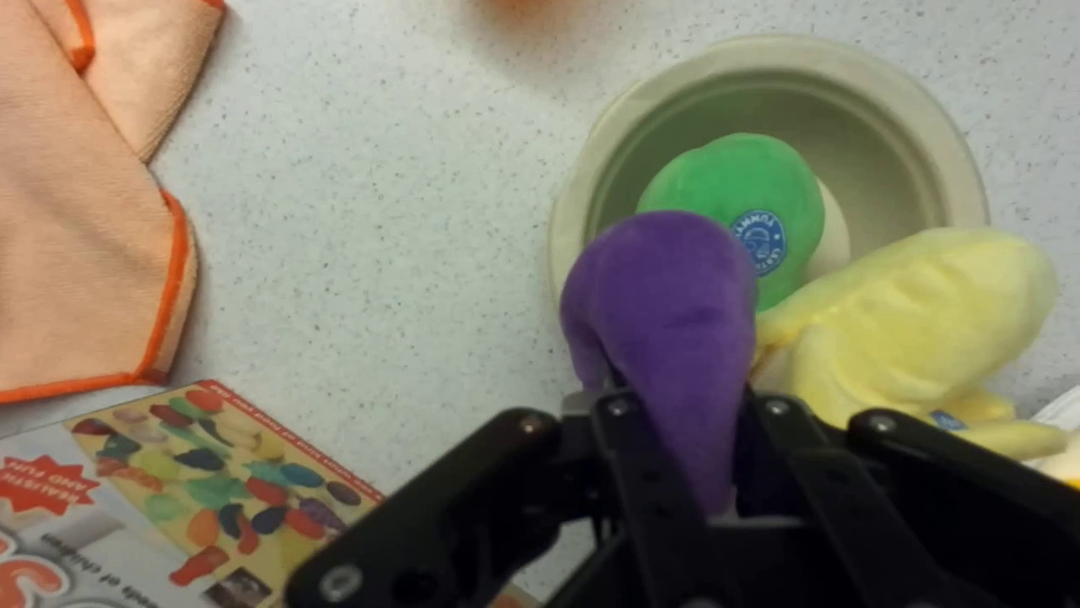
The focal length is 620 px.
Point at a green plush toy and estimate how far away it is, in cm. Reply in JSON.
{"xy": [740, 180], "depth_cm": 19.8}
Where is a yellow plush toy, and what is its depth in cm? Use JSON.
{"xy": [890, 336], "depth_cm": 17.1}
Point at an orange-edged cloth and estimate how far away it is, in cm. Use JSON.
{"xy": [99, 56], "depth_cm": 27.6}
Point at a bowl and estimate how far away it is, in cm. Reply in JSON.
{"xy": [800, 89], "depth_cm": 22.1}
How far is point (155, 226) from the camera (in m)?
0.27
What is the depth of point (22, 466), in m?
0.18
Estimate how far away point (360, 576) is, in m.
0.08
